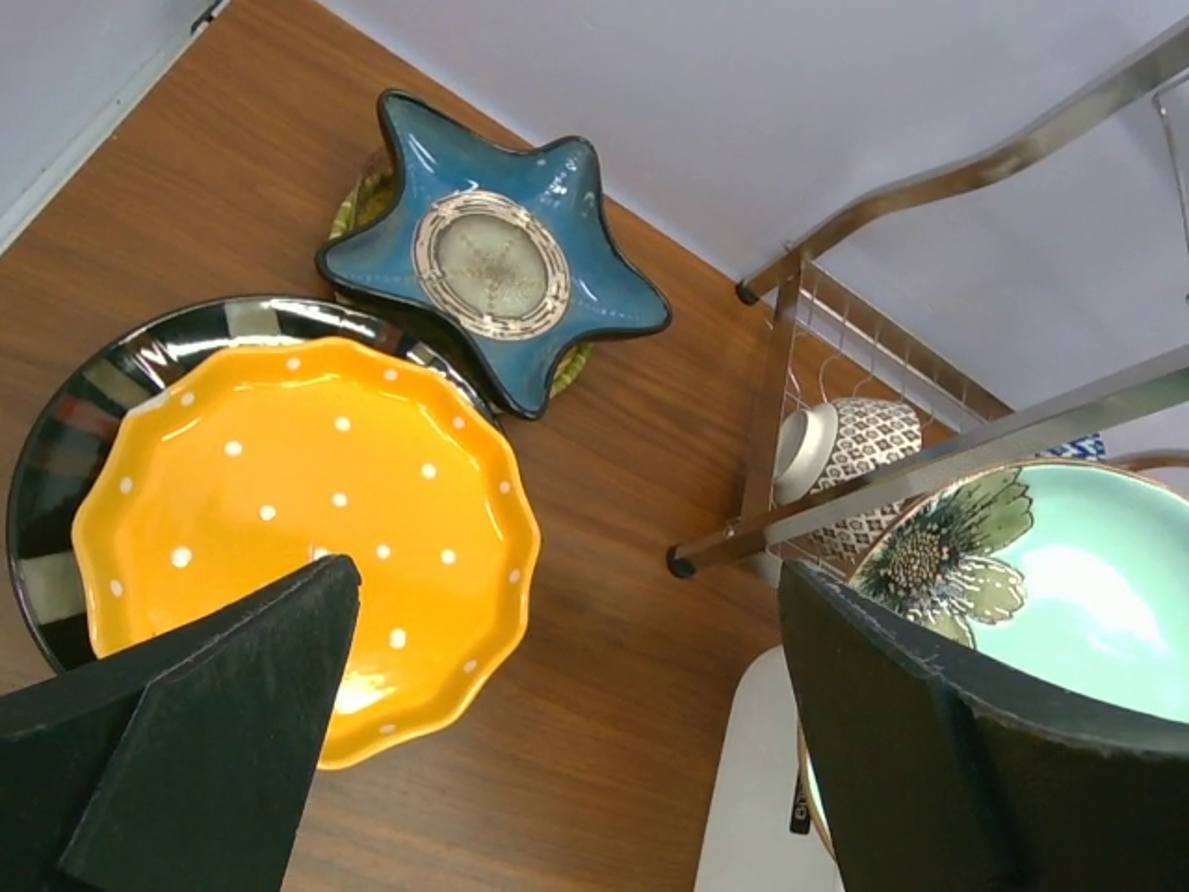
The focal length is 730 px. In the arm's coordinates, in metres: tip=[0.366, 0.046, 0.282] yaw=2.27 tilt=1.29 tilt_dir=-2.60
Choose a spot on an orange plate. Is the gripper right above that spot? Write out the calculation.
Orange plate: pixel (287, 456)
Going straight down, the gripper lands at: (323, 685)
Error right in the image ≈ -0.040 m
Error up in the image ≈ 0.097 m
Image right, in the arm's axes = (cos(yaw), sin(yaw)) = (cos(2.27), sin(2.27)) = (-0.644, 0.765)
Image up, in the arm's axes = (-sin(yaw), cos(yaw)) = (-0.765, -0.644)
Move = error right × image right + error up × image up = -0.040 × (-0.644, 0.765) + 0.097 × (-0.765, -0.644) = (-0.048, -0.093) m
New position = tip + move = (0.366, 0.046) + (-0.048, -0.093) = (0.318, -0.047) m
Length of the move = √((-0.048)² + (-0.093)²) = 0.105 m
Lined up (within 0.02 m)? 0.105 ≥ 0.02, so no
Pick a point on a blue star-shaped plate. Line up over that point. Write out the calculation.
Blue star-shaped plate: pixel (489, 249)
Going straight down, the gripper lands at: (323, 685)
Error right in the image ≈ 0.055 m
Error up in the image ≈ 0.264 m
Image right, in the arm's axes = (cos(yaw), sin(yaw)) = (cos(2.27), sin(2.27)) = (-0.644, 0.765)
Image up, in the arm's axes = (-sin(yaw), cos(yaw)) = (-0.765, -0.644)
Move = error right × image right + error up × image up = 0.055 × (-0.644, 0.765) + 0.264 × (-0.765, -0.644) = (-0.237, -0.128) m
New position = tip + move = (0.366, 0.046) + (-0.237, -0.128) = (0.129, -0.082) m
Length of the move = √((-0.237)² + (-0.128)²) = 0.269 m
Lined up already (within 0.02 m)? 0.269 ≥ 0.02, so no
